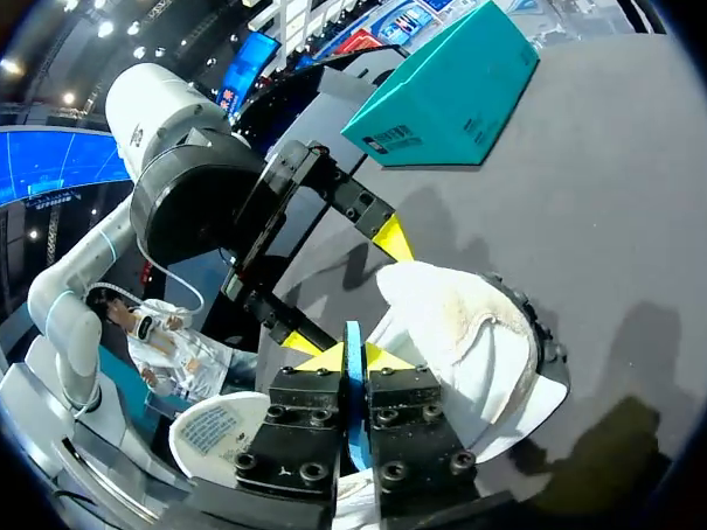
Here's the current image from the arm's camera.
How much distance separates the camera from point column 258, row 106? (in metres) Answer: 1.987
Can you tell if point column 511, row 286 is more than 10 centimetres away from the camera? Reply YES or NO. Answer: YES
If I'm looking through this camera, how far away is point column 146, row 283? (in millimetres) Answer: 2361
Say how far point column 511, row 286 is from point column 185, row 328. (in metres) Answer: 1.560
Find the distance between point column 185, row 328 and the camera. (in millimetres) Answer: 1190
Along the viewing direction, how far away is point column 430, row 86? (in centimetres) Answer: 21.5
